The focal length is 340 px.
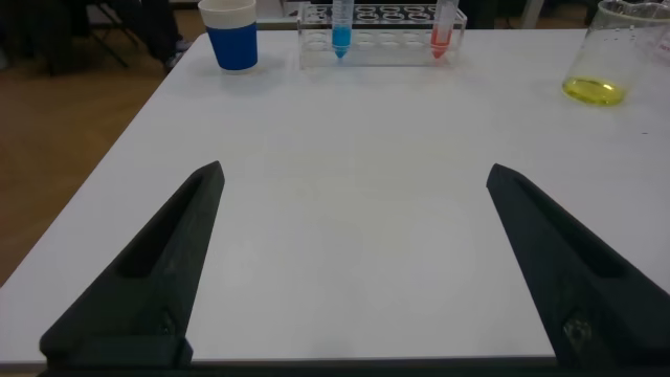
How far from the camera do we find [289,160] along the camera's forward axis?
353mm

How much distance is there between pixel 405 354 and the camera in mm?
212

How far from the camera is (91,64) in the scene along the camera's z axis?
7.363 ft

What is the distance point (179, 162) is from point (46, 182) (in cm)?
146.3

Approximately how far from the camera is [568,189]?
0.32 m

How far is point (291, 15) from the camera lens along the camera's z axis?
2.06m

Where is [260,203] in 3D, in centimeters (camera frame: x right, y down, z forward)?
(-6.3, 1.5, 30.8)

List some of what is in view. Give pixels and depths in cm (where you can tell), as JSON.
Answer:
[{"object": "beaker", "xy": [606, 63]}, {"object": "blue tube", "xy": [342, 25], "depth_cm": 47.3}]

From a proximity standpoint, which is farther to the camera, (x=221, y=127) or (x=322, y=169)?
(x=221, y=127)

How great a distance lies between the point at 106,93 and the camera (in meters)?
1.94

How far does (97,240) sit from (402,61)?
45.2cm

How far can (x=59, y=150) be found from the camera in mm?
1560

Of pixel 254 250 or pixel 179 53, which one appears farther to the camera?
pixel 179 53

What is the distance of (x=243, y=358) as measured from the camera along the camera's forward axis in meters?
0.21

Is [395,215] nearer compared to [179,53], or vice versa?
[395,215]

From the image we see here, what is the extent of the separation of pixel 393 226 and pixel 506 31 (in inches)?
21.01

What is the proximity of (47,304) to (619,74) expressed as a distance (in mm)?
611

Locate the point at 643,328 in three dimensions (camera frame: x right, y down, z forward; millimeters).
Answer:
(63, 28, 67)
